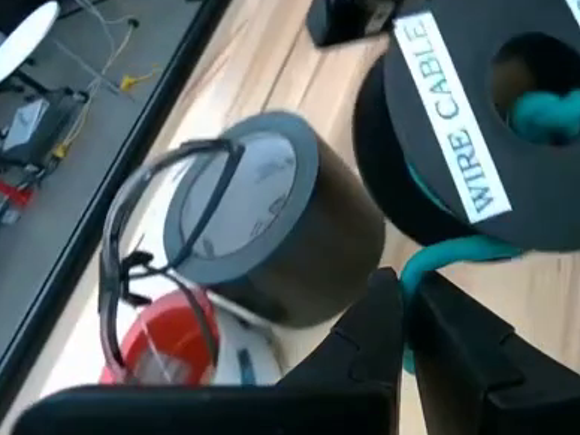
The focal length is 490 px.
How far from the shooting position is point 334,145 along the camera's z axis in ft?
1.140

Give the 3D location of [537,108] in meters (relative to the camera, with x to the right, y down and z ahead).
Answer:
(0.046, -0.021, 0.085)

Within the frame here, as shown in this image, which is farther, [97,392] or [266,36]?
[266,36]

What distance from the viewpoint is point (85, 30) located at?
395.8cm

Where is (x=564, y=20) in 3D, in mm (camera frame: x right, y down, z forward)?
(52, -38, 85)

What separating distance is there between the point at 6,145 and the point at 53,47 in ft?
4.119

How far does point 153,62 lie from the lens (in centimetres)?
290.7

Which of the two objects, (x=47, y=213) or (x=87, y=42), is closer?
(x=47, y=213)

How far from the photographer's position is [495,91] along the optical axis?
0.085 m

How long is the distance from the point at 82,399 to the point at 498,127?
76 mm

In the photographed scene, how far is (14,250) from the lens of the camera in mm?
2742

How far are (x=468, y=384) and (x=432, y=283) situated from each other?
3.3 centimetres

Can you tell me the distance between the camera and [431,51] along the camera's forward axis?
8.5cm

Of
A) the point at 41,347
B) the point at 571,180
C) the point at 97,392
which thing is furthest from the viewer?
the point at 41,347

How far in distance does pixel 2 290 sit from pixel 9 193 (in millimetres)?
606

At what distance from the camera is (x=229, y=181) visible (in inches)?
10.17

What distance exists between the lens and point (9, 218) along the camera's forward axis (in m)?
2.976

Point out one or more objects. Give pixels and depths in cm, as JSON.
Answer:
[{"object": "grey tape roll", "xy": [269, 220], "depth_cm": 24.0}]
